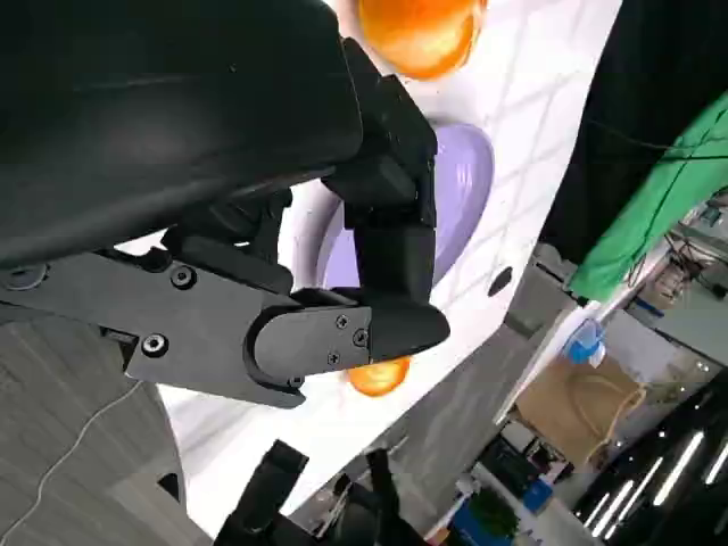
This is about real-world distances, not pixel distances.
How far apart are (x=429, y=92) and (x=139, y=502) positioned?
5.527ft

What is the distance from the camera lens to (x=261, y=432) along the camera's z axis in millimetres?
443

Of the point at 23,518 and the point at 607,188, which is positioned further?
the point at 23,518

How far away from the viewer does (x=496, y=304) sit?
77.7cm

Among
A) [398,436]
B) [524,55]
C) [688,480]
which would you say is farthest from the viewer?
[688,480]

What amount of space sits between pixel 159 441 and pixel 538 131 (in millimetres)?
1380

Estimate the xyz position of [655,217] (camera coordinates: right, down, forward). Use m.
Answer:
(0.484, -0.097, 0.753)

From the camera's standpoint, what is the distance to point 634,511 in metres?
4.655

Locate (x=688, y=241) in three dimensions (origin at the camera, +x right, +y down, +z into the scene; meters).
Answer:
(0.891, -0.093, 1.239)

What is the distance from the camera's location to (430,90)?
1.022 ft

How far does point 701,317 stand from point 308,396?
1.109 meters

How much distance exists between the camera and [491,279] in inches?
26.53

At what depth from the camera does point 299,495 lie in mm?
648

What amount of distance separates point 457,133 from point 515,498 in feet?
18.199

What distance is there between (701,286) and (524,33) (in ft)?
3.799

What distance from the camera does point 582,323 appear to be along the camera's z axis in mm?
1224

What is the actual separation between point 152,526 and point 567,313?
5.373ft

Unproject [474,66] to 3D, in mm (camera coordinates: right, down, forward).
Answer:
(78, -155, 330)

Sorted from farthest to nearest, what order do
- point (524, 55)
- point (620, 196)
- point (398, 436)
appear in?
1. point (398, 436)
2. point (620, 196)
3. point (524, 55)

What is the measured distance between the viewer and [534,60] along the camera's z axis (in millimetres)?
383

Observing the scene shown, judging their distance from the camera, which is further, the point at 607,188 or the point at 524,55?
the point at 607,188

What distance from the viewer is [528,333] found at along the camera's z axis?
4.044ft
